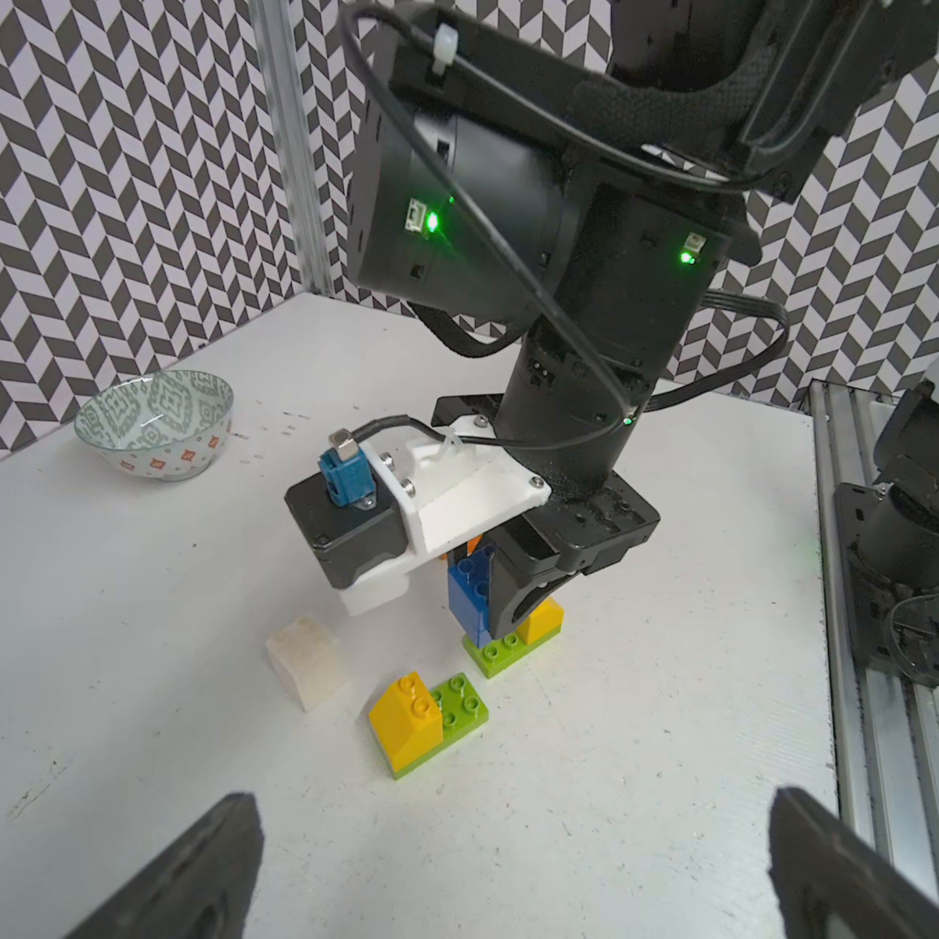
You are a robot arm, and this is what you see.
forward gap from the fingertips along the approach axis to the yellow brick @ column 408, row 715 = 6 inches
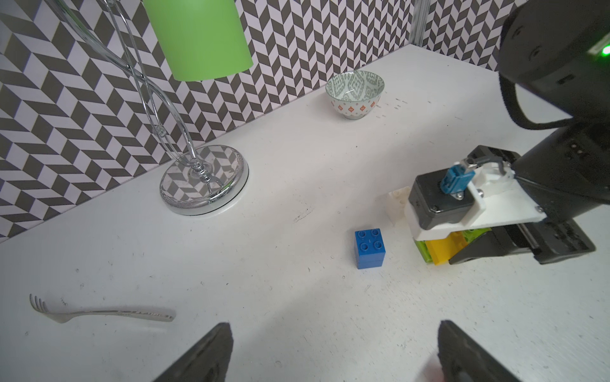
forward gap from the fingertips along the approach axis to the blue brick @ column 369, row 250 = 5 inches
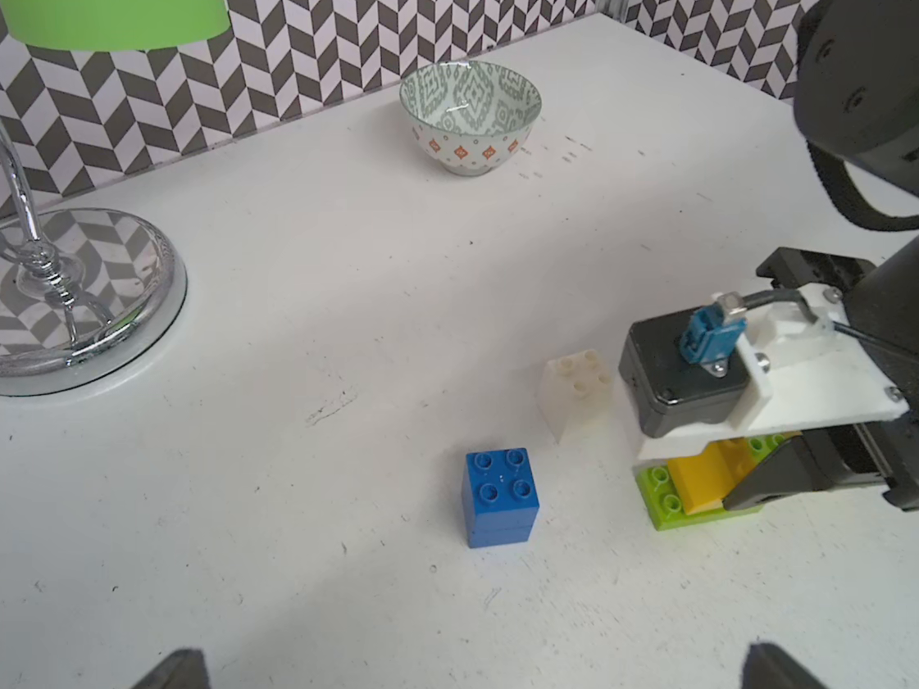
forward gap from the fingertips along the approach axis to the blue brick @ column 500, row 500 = 5 inches
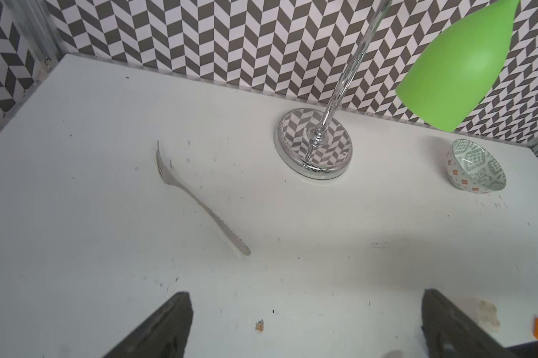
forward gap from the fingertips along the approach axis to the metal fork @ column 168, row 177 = 8 inches
